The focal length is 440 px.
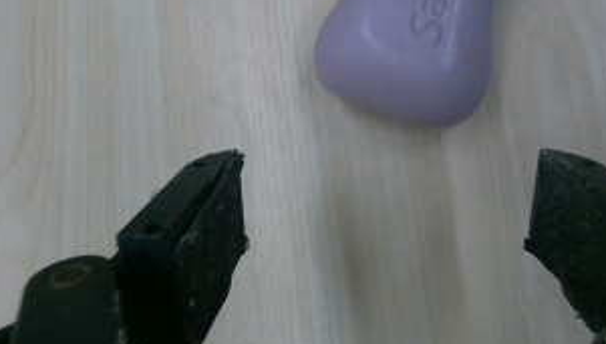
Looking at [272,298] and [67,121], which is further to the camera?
[67,121]

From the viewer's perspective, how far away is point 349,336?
142 millimetres

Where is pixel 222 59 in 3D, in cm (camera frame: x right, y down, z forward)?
(-2.8, -4.0, 15.8)

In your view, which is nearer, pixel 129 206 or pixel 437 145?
pixel 437 145

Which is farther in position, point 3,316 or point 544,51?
point 3,316

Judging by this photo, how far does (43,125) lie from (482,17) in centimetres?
15.7

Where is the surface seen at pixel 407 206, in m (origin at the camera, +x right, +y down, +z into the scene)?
(0.034, 0.011, 0.141)

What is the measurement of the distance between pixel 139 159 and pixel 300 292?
0.241 ft

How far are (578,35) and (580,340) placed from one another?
9.8 centimetres

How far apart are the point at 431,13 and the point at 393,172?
5.4cm

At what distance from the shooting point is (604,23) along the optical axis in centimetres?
13.1

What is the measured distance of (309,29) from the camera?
0.152m

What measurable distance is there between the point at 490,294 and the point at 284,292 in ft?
0.216

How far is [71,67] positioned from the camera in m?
0.170

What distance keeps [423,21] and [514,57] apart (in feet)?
0.157

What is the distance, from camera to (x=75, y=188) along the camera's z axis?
6.53 inches

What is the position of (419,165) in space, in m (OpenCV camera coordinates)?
(0.039, -0.002, 0.141)

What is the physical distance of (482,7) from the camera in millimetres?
109

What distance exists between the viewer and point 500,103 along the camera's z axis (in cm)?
13.7

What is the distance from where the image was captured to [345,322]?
0.143 m

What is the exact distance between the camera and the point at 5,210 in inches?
6.73
